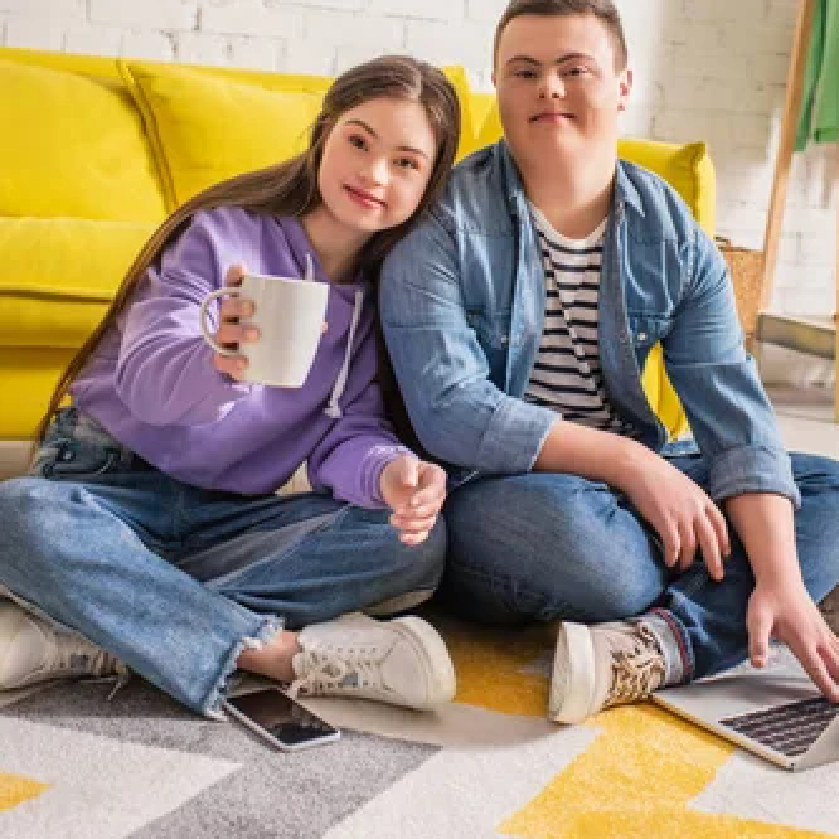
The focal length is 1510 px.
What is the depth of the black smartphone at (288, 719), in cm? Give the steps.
Edge pixels: (223, 702), (339, 736)
Physical size across the line of sight: about 11.1 cm
Apparent size = sqrt((339 - 223)^2 + (736 - 702)^2) = 121 px
Depth = focal length * physical size / apparent size = 1510 * 11.1 / 121 = 138.5 cm
